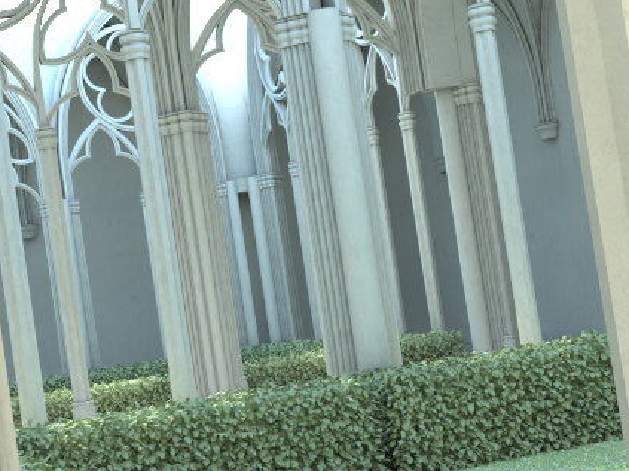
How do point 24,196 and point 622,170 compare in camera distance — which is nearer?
point 622,170

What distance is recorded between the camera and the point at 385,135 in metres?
29.5

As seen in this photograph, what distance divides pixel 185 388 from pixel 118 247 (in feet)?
58.5

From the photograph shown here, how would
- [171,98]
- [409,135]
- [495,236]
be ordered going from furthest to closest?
1. [409,135]
2. [495,236]
3. [171,98]

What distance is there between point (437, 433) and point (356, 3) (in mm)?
7957

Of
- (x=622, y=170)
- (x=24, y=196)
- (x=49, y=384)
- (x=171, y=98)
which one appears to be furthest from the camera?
(x=24, y=196)

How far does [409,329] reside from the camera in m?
29.5

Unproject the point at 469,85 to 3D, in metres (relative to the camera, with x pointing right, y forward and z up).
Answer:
(1.97, 17.17, 1.92)

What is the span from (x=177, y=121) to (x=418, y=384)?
6299mm

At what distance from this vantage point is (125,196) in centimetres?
2866

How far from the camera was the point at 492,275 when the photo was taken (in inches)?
674

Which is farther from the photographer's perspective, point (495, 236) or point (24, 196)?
point (24, 196)

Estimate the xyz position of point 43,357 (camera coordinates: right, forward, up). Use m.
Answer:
(-5.76, 27.66, -2.59)

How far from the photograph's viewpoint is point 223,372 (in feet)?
51.3

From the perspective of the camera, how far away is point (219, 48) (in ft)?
53.7

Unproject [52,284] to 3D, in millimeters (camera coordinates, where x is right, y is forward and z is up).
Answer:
(-4767, 23728, -892)

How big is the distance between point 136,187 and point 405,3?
12744 millimetres

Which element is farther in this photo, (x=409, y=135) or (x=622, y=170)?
(x=409, y=135)

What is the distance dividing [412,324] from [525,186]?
19.8 ft

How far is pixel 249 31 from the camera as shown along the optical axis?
24.4 meters

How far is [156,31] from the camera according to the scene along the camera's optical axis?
15916 millimetres

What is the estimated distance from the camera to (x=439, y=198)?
1081 inches

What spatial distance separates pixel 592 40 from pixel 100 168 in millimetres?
26365
